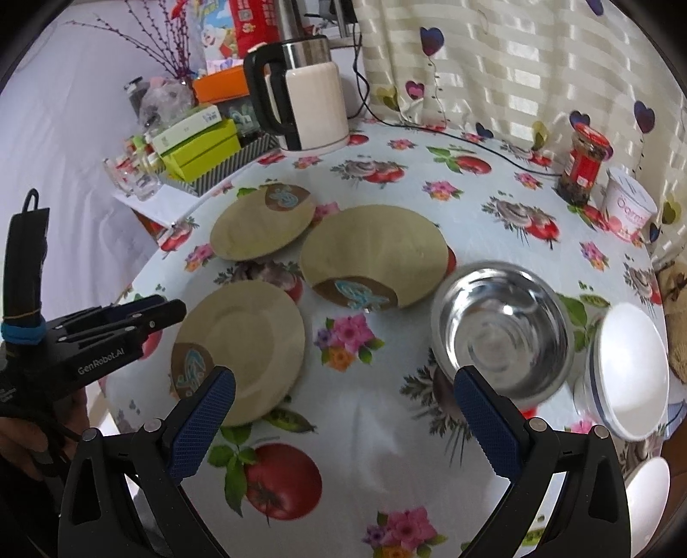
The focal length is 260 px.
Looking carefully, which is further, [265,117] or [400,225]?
[265,117]

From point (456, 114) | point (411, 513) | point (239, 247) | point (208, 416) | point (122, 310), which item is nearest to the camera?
point (208, 416)

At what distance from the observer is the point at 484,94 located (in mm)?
336

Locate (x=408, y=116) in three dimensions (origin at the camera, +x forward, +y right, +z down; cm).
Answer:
(49.5, 15.0, -40.0)

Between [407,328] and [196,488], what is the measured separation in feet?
0.799

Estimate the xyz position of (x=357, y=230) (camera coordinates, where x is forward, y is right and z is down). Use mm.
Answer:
(290, 16, -69)

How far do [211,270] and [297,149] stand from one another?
11.11 inches

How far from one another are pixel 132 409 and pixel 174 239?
0.273m

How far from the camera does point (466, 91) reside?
0.352 m

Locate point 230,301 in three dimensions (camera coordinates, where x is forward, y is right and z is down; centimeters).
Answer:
(26.0, -11.8, 1.0)

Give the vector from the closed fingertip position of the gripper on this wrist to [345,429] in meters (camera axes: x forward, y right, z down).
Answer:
(0.054, 0.001, 0.068)

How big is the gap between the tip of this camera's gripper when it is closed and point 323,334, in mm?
106

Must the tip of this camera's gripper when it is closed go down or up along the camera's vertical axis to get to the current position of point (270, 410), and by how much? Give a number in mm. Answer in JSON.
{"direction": "down", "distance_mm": 56}

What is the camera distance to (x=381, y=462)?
16.4cm

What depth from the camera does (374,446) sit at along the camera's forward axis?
17.2 centimetres

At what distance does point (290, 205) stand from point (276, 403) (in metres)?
0.252

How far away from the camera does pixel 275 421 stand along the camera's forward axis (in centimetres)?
19.3

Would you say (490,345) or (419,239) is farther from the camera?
(419,239)

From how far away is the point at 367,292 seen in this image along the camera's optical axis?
23.5 cm

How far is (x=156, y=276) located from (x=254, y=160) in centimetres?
32.6

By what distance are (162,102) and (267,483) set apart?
37.79 inches

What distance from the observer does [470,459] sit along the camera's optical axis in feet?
0.497

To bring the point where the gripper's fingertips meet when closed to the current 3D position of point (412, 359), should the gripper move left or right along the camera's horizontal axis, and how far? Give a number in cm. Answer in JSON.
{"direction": "right", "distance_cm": 5.7}

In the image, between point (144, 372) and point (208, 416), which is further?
point (144, 372)

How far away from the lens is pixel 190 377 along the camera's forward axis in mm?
217

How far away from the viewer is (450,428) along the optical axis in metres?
0.170

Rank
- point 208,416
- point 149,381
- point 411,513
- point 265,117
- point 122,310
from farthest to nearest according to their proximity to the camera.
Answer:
1. point 265,117
2. point 149,381
3. point 122,310
4. point 411,513
5. point 208,416
